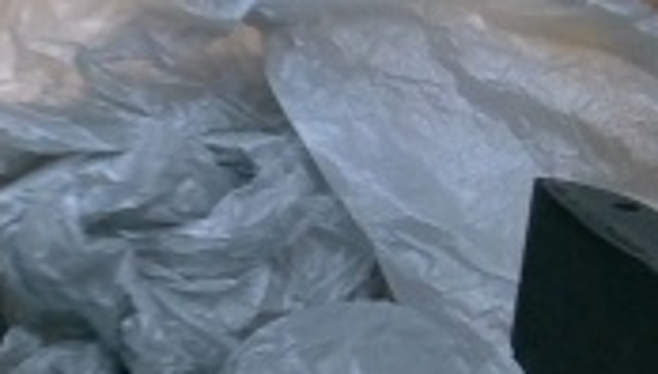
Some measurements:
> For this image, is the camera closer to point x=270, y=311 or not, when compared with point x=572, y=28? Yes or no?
Yes
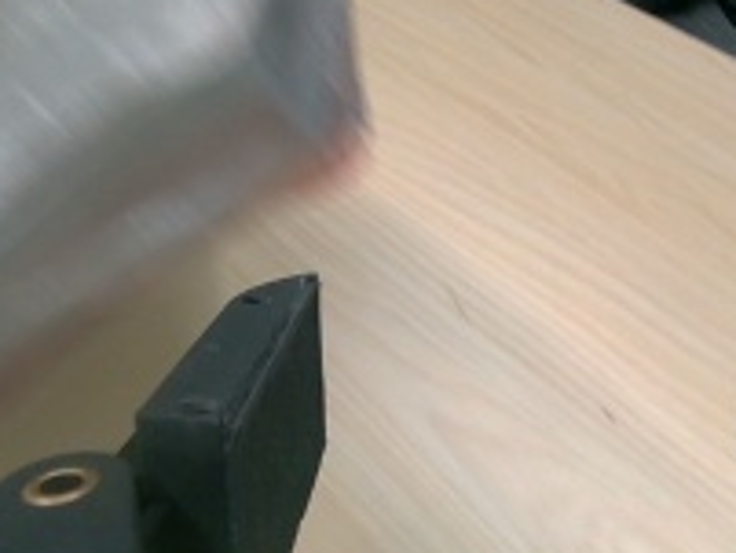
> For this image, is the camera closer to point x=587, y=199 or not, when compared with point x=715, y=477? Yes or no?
No
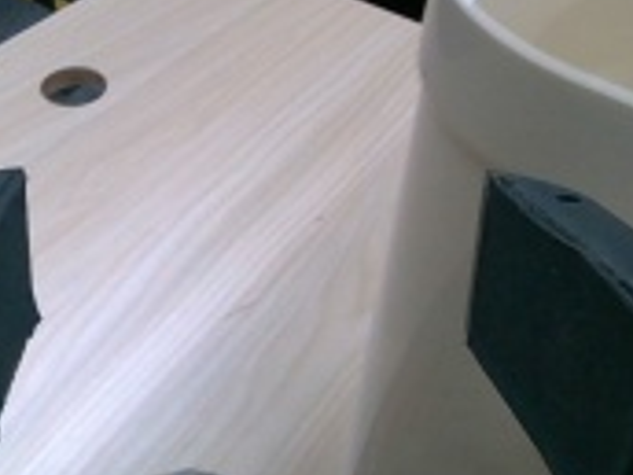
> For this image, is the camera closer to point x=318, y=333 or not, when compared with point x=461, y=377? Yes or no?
No
